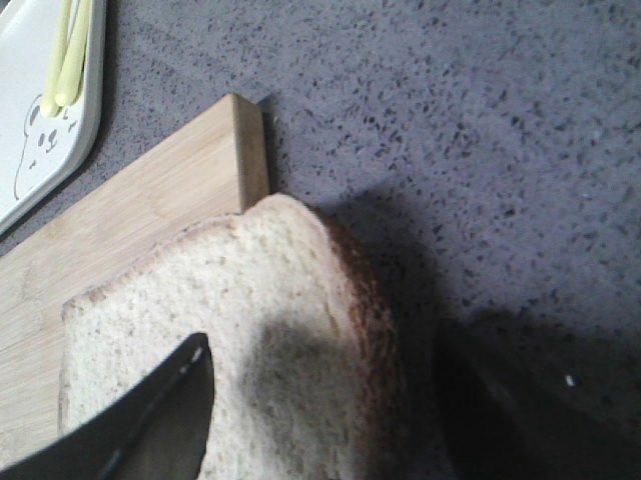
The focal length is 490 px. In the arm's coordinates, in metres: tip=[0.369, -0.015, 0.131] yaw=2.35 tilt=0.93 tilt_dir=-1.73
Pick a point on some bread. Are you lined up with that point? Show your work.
Bread: pixel (281, 301)
Going straight down, the gripper lands at: (331, 363)
Gap right in the image ≈ -0.015 m
Gap up in the image ≈ 0.016 m
Image right, in the arm's axes = (cos(yaw), sin(yaw)) = (cos(2.35), sin(2.35)) = (-0.703, 0.711)
Image up, in the arm's axes = (-sin(yaw), cos(yaw)) = (-0.711, -0.703)
Move = gap right * image right + gap up * image up = -0.015 * (-0.703, 0.711) + 0.016 * (-0.711, -0.703) = (-0.001, -0.022) m
New position = tip + move = (0.369, -0.015) + (-0.001, -0.022) = (0.368, -0.037) m
Length of the move = sqrt((-0.001)^2 + (-0.022)^2) = 0.022 m
Lined up (within 0.02 m)? 0.022 >= 0.02, so no
